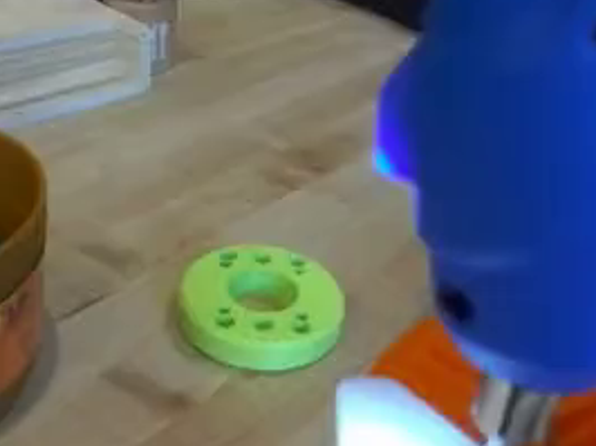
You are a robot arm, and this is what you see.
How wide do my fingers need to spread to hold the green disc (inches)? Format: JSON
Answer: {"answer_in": 3.4}
